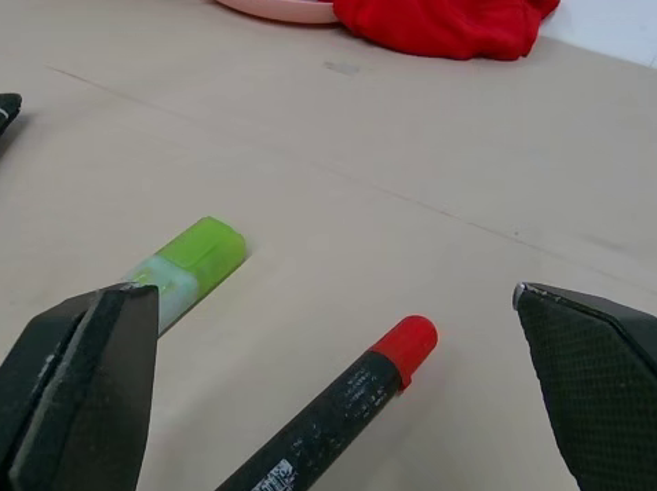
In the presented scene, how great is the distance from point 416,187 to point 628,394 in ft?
0.809

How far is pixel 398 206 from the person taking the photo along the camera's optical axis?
11.65 inches

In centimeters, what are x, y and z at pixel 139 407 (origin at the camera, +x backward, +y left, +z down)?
(-8.2, 2.9, 2.5)

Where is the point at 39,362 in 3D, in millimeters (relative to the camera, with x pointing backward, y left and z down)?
(-62, 34, 14)

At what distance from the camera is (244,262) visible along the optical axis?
0.780 feet

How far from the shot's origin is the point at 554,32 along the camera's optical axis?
0.624 m

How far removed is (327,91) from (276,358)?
25.0 centimetres

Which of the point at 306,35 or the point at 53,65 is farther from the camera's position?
the point at 306,35

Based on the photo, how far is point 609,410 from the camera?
0.255ft

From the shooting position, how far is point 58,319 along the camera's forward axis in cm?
7.0

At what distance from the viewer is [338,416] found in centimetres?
16.0

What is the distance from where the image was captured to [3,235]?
221 millimetres

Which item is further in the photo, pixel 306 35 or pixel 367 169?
pixel 306 35

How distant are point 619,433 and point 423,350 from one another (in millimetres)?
114

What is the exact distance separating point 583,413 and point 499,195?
252 millimetres

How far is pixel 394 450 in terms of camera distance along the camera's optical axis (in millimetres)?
181
